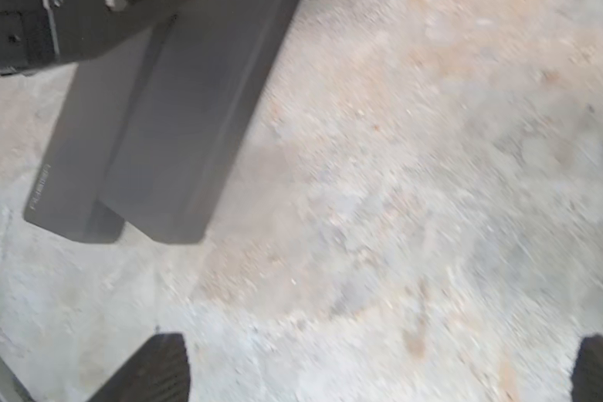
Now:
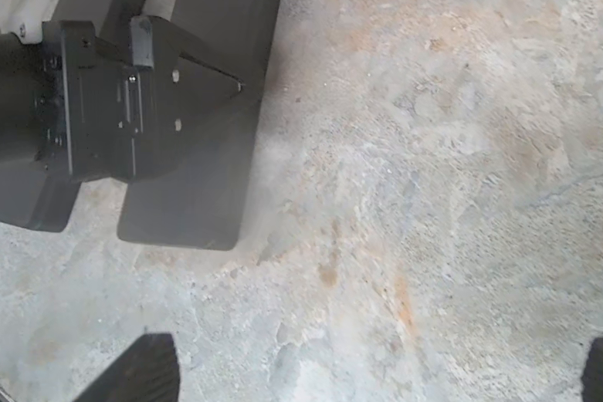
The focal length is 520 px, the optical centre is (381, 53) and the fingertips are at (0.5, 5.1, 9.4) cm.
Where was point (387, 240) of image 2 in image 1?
[488, 314]
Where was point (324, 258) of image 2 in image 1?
[410, 323]
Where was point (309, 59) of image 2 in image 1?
[388, 79]
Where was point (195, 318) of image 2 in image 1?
[258, 370]
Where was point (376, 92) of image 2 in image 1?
[472, 128]
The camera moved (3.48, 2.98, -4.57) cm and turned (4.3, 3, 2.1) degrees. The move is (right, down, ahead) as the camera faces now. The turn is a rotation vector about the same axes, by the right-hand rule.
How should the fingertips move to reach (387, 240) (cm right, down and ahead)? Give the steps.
Same point in image 1: (488, 314)
Lens distortion: small
Without the rotation = (488, 314) rotated by (-4.3, -3, -2.1) degrees = (474, 358)
Shift in y = 358 - 240 = 118 px
Pixels from centre = 358 - 53 = 305 px
Depth = (focal length * move down - pixels from centre * move ahead) / shift = (520 * 2.98 - 305 * (-4.57)) / 118 = (1549.6 - (-1393.85)) / 118 = 2943.45 / 118 = 24.9 cm
Right of the camera ~ 0.3 cm
Down from the camera ~ 8.4 cm
From the fingertips = (right, down, depth) - fingertips = (0.3, 8.4, 24.9) - (0.5, 5.1, 9.4) = (-0.2, 3.3, 15.5) cm
Between the fingers? no
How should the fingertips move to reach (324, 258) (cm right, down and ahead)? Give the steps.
Same point in image 1: (410, 323)
Lens distortion: small
Without the rotation = (410, 323) rotated by (-4.3, -3, -2.1) degrees = (394, 373)
Shift in y = 373 - 258 = 115 px
Pixels from centre = 373 - 53 = 320 px
Depth = (focal length * move down - pixels from centre * move ahead) / shift = (520 * 2.98 - 320 * (-4.57)) / 115 = (1549.6 - (-1462.4)) / 115 = 3012 / 115 = 26.2 cm
Right of the camera ~ -2.9 cm
Down from the camera ~ 9.6 cm
From the fingertips = (right, down, depth) - fingertips = (-2.9, 9.6, 26.2) - (0.5, 5.1, 9.4) = (-3.4, 4.5, 16.8) cm
Between the fingers? no
